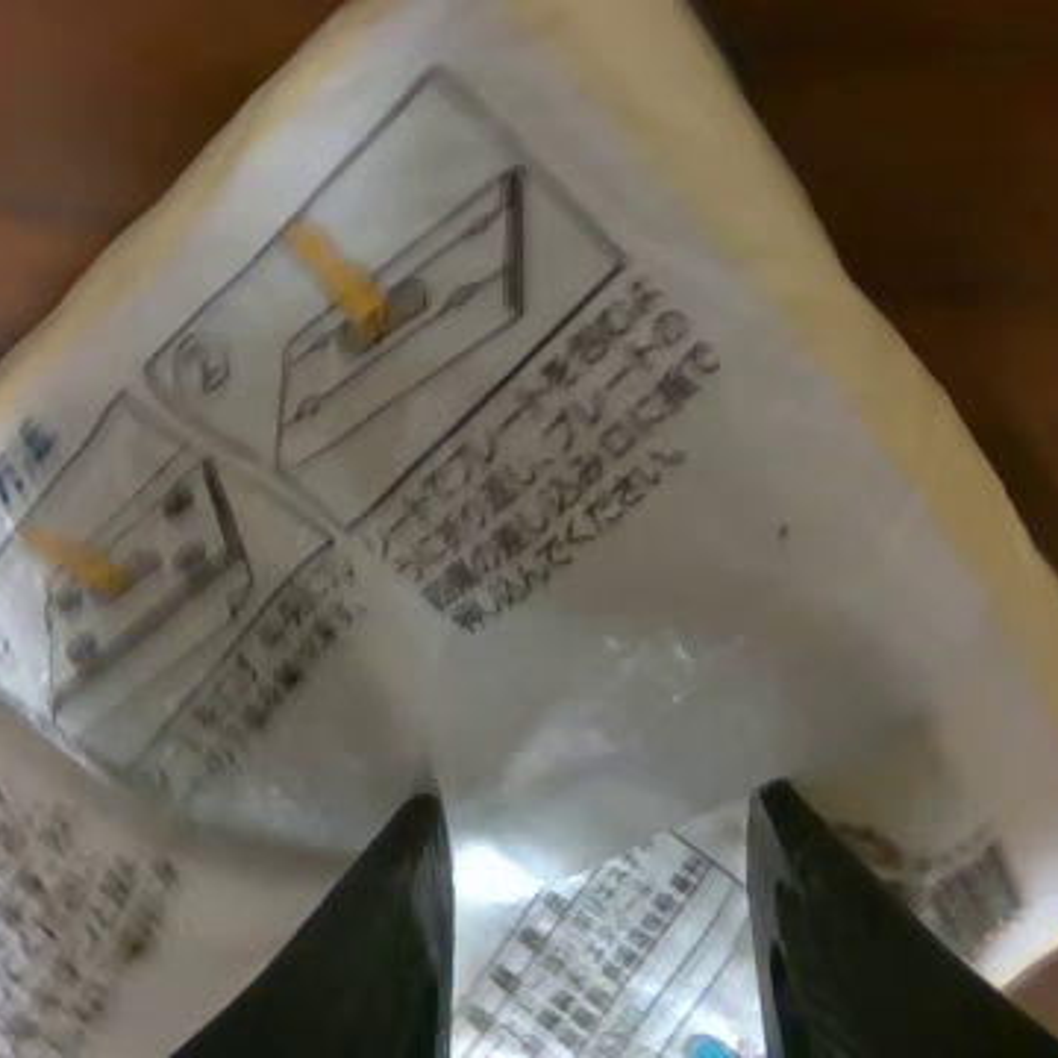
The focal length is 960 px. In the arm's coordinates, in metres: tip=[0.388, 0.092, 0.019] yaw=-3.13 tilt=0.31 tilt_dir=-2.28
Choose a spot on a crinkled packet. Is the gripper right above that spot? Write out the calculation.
Crinkled packet: at (518, 442)
Where the gripper would land: (545, 814)
Gap right in the picture ≈ -0.003 m
Gap up in the picture ≈ 0.042 m
Picture right, in the arm's axes = (cos(yaw), sin(yaw)) = (cos(-3.13), sin(-3.13)) = (-1.000, -0.012)
Picture up, in the arm's axes = (-sin(yaw), cos(yaw)) = (0.012, -1.000)
Move = gap right × picture right + gap up × picture up = -0.003 × (-1.000, -0.012) + 0.042 × (0.012, -1.000) = (0.004, -0.042) m
Target = tip + move = (0.388, 0.092) + (0.004, -0.042) = (0.392, 0.050) m
Distance to move = √(0.004² + (-0.042)²) = 0.042 m
Lined up (within 0.02 m)? 0.042 ≥ 0.02, so no
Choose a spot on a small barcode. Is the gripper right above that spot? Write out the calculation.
Small barcode: at (977, 880)
Where the gripper would land: (545, 814)
Gap right in the picture ≈ 0.049 m
Gap up in the picture ≈ -0.008 m
Picture right, in the arm's axes = (cos(yaw), sin(yaw)) = (cos(-3.13), sin(-3.13)) = (-1.000, -0.012)
Picture up, in the arm's axes = (-sin(yaw), cos(yaw)) = (0.012, -1.000)
Move = gap right × picture right + gap up × picture up = 0.049 × (-1.000, -0.012) + (-0.008) × (0.012, -1.000) = (-0.049, 0.007) m
Target = tip + move = (0.388, 0.092) + (-0.049, 0.007) = (0.339, 0.099) m
Distance to move = √((-0.049)² + 0.007²) = 0.049 m
Lined up (within 0.02 m)? 0.049 ≥ 0.02, so no
